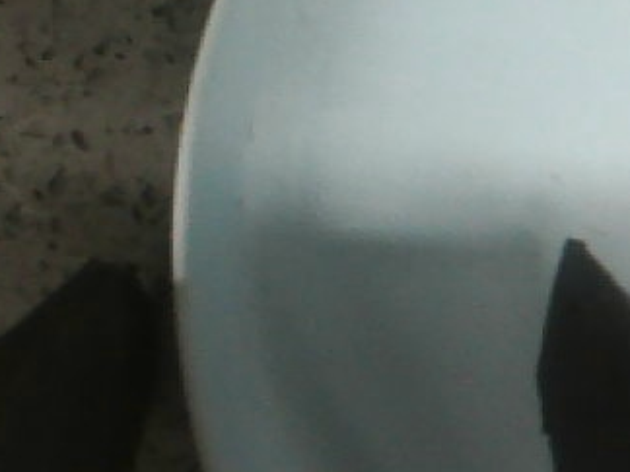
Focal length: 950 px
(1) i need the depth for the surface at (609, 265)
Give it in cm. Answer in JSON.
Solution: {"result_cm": 14.2}
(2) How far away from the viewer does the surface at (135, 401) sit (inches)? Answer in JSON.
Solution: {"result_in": 4.8}
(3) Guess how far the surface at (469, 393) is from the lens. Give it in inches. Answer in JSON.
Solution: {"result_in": 5.5}
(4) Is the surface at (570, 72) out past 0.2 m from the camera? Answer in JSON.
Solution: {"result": false}
